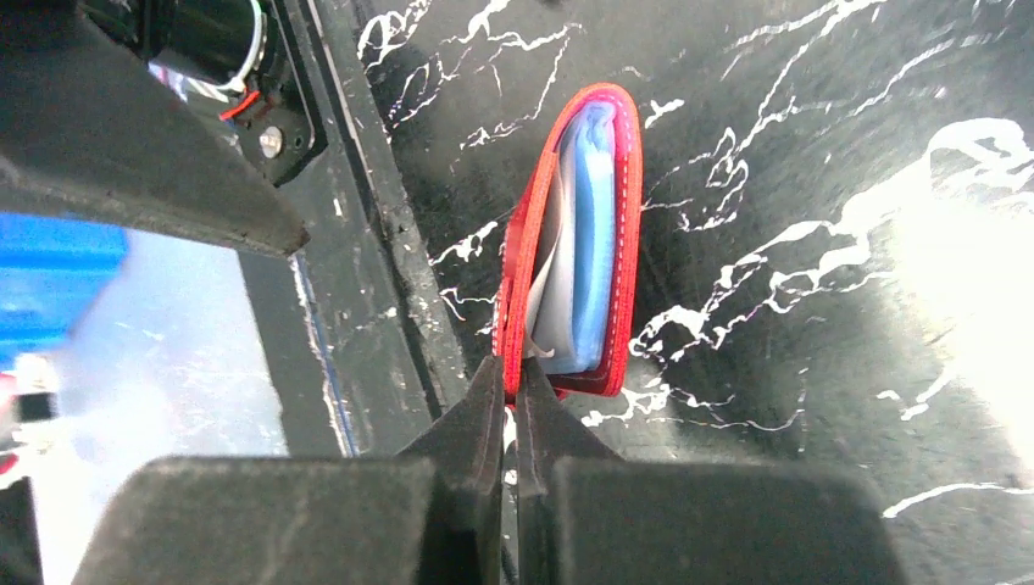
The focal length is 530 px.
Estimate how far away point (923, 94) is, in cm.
16.2
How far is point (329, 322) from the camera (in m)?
0.31
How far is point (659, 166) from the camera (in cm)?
20.7
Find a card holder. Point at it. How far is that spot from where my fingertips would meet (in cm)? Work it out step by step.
Where the fingertips would meet: at (511, 365), depth ≈ 14.9 cm
Card holder: at (565, 299), depth ≈ 12.2 cm
Ahead = object depth − fingertip depth = 12.2 − 14.9 = -2.7 cm
Right of the fingertips ≈ 1.3 cm
Down from the fingertips ≈ -1.9 cm
Total distance = √(ahead² + right² + down²) = √((-2.7)² + 1.3² + (-1.9)²) = 3.5 cm
